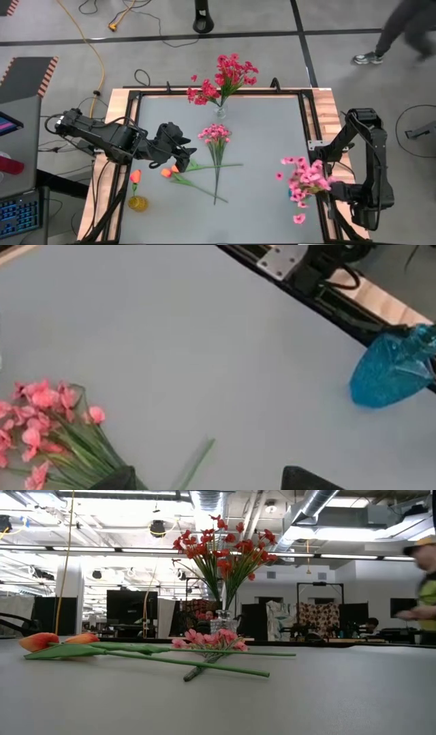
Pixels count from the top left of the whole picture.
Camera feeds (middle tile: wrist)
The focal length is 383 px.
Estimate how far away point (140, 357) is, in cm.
49.4
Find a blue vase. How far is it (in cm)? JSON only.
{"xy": [392, 369], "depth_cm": 49.6}
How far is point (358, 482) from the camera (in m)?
0.482
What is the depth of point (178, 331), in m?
0.532
